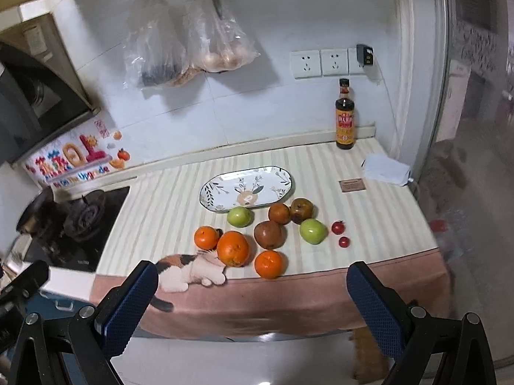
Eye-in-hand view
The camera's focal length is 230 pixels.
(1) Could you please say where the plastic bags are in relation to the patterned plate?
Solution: Hanging on the wall above it
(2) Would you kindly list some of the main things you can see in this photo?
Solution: There are several orange, green and brown fruits, two small red fruits, a patterned plate, a dark bottle, plastic bags hanging on the wall, and a stove.
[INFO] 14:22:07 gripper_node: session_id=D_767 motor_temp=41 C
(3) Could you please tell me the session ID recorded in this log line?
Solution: The session ID recorded in the log line is D_767.
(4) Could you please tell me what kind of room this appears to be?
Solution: It appears to be a kitchen.
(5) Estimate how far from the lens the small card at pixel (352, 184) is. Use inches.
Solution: 24.3 inches
